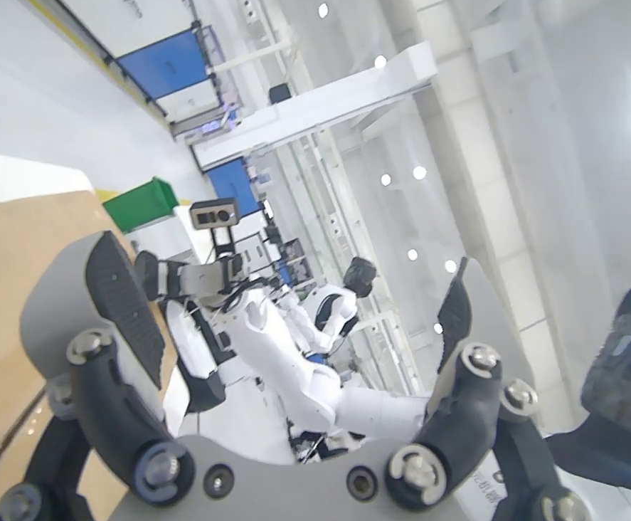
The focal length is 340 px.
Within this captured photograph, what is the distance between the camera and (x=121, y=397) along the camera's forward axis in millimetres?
71

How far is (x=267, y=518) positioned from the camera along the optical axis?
57mm

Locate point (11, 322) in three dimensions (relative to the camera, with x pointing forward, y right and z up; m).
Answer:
(0.193, -0.188, -0.039)

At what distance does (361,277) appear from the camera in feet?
7.057

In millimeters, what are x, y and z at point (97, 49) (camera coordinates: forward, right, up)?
(3102, -2208, 2143)

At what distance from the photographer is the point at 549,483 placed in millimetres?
71

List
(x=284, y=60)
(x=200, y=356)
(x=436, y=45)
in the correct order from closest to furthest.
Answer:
1. (x=200, y=356)
2. (x=436, y=45)
3. (x=284, y=60)

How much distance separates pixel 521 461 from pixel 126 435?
8.3 centimetres

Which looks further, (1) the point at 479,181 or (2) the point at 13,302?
(1) the point at 479,181

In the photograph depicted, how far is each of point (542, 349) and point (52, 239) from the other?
21.720ft

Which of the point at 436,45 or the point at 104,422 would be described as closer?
the point at 104,422

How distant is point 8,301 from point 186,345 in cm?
183.5

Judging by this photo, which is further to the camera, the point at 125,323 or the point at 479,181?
the point at 479,181

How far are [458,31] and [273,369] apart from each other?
18.150 ft

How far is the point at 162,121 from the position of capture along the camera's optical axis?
15.870 feet

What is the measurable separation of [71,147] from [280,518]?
8.767 ft

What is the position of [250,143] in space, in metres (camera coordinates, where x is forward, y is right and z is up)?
(5.710, -1.104, 2.025)

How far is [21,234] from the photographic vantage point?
226mm

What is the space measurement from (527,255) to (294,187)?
4.286 meters

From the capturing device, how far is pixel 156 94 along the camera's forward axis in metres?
4.285

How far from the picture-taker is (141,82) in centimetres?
386.4

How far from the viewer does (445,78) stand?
15.252ft

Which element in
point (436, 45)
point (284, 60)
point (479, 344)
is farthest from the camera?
point (284, 60)
